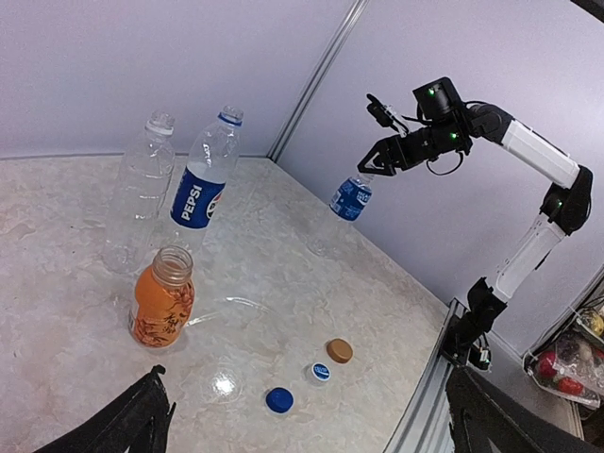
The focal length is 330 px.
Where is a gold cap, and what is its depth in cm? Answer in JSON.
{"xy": [338, 349], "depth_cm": 46.8}
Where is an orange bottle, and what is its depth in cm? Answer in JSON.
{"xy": [164, 293], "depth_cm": 29.5}
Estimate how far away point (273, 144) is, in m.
1.08
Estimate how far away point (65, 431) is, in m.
0.20
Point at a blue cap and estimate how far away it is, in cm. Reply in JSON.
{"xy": [279, 398], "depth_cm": 34.8}
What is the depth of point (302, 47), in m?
0.87
